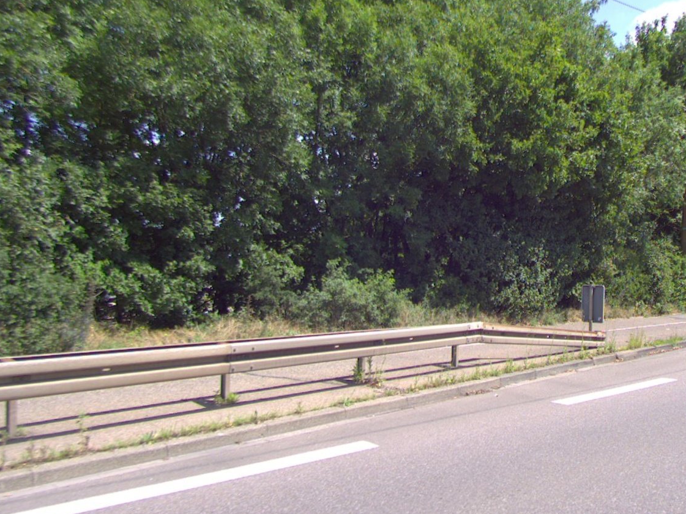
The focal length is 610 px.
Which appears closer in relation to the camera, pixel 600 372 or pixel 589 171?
pixel 600 372

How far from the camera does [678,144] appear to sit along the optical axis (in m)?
24.2

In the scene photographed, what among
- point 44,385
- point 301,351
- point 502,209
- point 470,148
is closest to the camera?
point 44,385

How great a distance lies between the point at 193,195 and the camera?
13256 millimetres

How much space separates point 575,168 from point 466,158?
4476 mm

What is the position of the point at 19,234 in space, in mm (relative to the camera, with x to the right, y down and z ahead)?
(-4325, -280, 8856)

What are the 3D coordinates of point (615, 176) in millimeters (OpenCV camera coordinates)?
(8155, -2320, 17398)

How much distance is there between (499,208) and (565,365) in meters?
7.09

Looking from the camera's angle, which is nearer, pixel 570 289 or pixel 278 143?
pixel 278 143

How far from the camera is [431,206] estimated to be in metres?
14.9

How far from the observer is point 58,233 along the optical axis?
9701mm

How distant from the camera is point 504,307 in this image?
52.6ft

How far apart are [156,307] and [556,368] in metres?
6.67

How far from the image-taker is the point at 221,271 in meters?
12.3

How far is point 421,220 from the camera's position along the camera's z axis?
1433 centimetres

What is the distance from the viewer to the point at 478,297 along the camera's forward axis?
49.3ft

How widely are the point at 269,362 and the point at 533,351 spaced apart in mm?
6031

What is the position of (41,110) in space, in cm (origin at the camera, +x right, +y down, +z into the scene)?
(-477, -224, 1051)

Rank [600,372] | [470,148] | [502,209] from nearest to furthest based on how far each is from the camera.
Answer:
[600,372] < [470,148] < [502,209]

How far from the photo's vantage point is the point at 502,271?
15568 mm

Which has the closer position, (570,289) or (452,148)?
(452,148)

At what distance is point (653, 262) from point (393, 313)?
1298cm

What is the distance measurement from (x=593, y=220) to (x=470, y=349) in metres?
10.1
